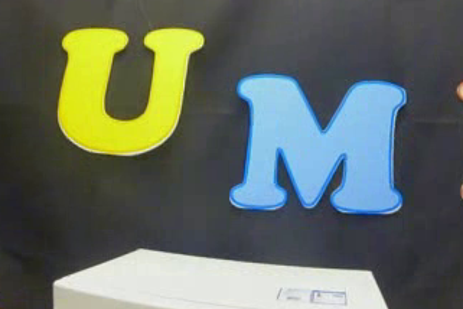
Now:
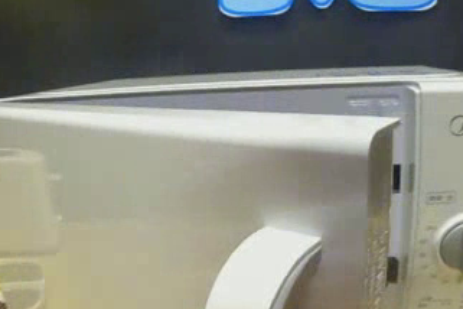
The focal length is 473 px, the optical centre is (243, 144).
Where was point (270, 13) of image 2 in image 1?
[268, 208]
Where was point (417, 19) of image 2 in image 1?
[383, 221]
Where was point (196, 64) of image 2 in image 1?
[206, 235]
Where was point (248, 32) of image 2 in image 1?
[251, 220]
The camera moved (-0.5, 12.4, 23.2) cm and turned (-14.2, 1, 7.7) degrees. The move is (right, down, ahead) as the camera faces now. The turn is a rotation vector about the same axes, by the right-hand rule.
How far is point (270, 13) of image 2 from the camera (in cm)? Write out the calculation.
Match in image 1: (268, 208)
Lens distortion: too large to triangulate
Depth ≈ 67.6 cm
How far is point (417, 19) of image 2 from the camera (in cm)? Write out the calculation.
Match in image 1: (383, 221)
Lens distortion: too large to triangulate
Depth ≈ 65.4 cm
